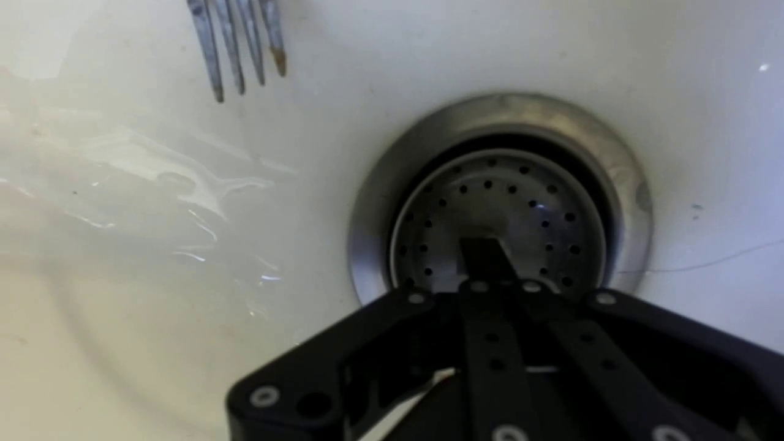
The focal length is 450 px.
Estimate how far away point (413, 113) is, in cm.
15.0
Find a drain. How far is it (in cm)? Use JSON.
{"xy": [508, 110], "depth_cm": 15.0}
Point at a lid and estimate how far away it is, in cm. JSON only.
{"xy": [514, 220], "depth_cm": 16.5}
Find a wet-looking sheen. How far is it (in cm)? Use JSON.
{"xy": [174, 177], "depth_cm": 15.4}
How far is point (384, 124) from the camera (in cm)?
15.1
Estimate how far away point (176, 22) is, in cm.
13.9
